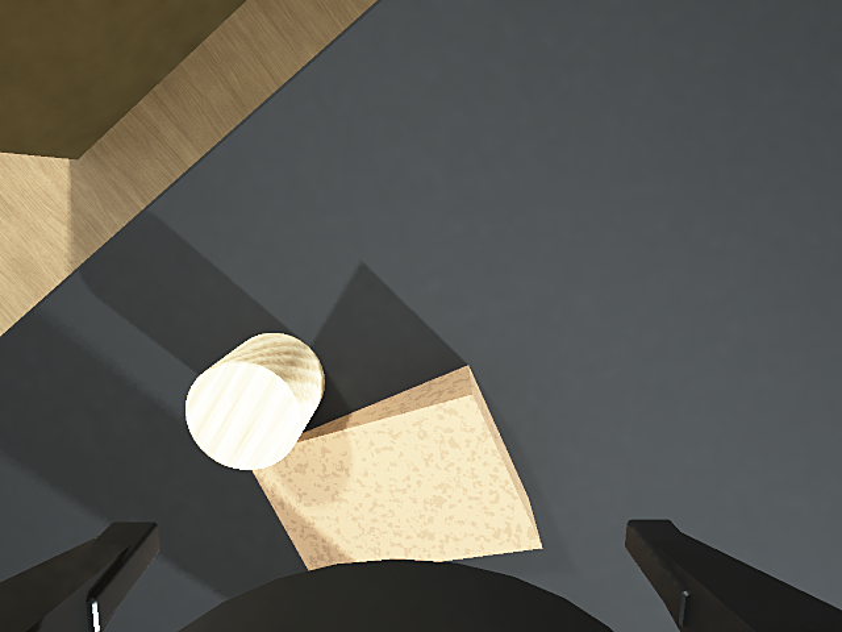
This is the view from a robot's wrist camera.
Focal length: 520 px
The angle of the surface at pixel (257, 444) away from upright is 90°.
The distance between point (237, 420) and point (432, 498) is 0.096m.
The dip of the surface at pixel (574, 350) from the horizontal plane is 0°.
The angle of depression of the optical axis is 77°.
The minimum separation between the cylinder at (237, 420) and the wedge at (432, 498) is 0.007m.
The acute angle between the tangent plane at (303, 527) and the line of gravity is 73°.
